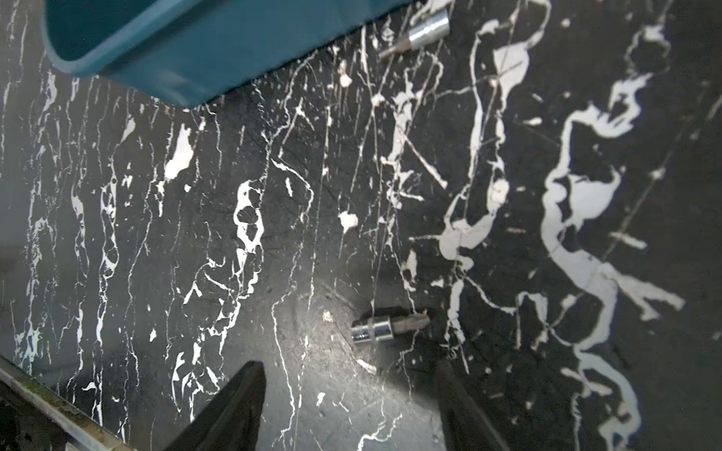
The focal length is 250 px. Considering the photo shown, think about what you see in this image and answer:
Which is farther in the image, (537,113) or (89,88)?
(89,88)

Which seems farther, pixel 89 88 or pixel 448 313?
pixel 89 88

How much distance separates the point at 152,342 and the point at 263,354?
4.28 inches

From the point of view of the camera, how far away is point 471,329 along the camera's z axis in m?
0.116

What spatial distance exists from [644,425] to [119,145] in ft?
1.199

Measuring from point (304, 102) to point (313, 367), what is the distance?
144 millimetres

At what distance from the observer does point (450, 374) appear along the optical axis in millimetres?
83

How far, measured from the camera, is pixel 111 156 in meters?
0.221

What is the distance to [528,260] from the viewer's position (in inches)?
4.32

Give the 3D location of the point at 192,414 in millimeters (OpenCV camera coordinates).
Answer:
(-118, 123, 172)

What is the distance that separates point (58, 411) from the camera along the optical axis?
229 mm

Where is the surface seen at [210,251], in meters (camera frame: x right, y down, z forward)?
(-0.105, 0.017, 0.172)

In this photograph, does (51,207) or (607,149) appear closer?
(607,149)

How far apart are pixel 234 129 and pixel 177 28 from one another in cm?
6.2

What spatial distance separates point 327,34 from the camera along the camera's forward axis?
0.450 feet

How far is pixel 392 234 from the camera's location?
13.0 cm

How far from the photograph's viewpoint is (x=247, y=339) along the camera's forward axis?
0.518ft

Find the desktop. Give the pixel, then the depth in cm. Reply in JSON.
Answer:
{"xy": [156, 253], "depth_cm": 19.3}
